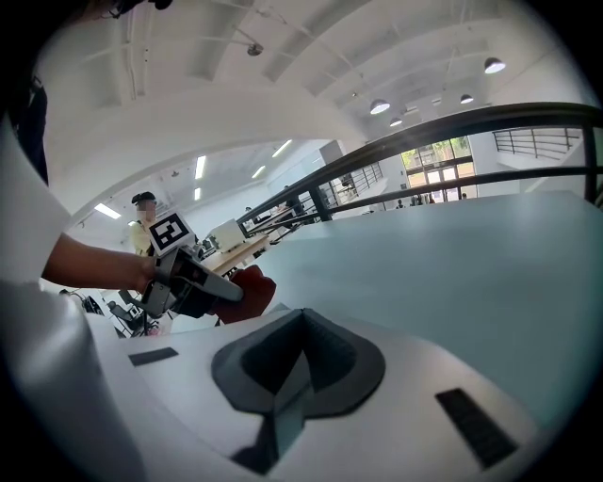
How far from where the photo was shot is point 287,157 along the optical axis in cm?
553.7

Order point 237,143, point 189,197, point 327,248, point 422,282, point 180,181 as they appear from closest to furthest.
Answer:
point 422,282 < point 327,248 < point 237,143 < point 180,181 < point 189,197

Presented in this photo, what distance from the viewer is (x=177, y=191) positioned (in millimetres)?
4155

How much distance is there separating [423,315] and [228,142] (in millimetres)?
2758

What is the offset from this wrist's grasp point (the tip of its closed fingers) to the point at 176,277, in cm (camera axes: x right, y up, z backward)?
(-18.1, -0.2, -6.3)

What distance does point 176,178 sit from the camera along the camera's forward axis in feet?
11.927

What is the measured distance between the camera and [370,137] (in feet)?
17.046

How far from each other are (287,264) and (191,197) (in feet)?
21.529

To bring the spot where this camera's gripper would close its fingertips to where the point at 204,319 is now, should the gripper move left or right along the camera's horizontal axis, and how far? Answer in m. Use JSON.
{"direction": "left", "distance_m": 0.277}

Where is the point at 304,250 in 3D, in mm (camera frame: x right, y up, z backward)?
(9, -36, -503)

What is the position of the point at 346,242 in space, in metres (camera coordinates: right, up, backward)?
(0.133, -0.005, -0.423)

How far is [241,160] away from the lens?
4.983 m

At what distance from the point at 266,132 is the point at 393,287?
10.264 ft

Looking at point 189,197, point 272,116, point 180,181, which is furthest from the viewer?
point 189,197

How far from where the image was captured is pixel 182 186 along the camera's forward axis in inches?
163.54

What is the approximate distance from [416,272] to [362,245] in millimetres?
174

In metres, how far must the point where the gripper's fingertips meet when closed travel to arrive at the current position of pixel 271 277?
0.333

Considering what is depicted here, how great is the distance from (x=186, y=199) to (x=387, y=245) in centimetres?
682.0

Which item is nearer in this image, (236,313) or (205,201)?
(236,313)

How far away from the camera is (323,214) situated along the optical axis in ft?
2.874

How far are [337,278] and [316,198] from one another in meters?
0.661

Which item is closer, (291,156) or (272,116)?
(272,116)

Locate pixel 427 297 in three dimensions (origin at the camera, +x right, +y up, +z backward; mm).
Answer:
(171, -79, -151)

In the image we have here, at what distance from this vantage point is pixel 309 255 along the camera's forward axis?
17.77 inches

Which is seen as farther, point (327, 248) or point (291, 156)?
point (291, 156)

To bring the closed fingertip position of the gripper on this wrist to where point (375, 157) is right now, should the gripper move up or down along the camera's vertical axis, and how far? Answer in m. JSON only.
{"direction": "up", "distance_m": 0.400}

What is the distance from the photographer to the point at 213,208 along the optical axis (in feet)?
18.130
